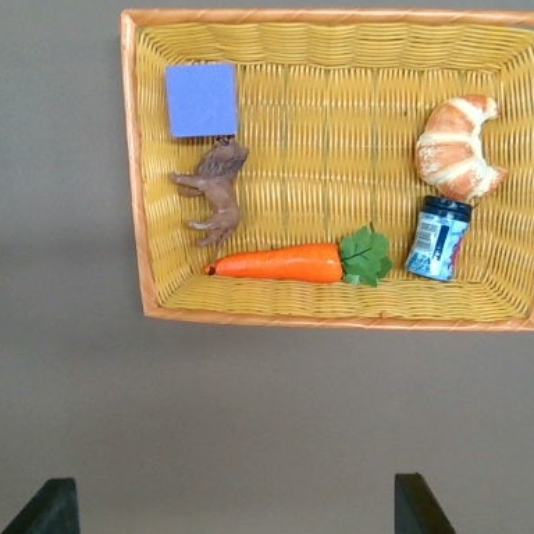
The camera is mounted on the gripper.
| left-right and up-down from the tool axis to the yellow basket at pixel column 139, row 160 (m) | left by 0.110, up by 0.137 |
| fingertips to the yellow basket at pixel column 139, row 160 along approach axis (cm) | 35.2 |
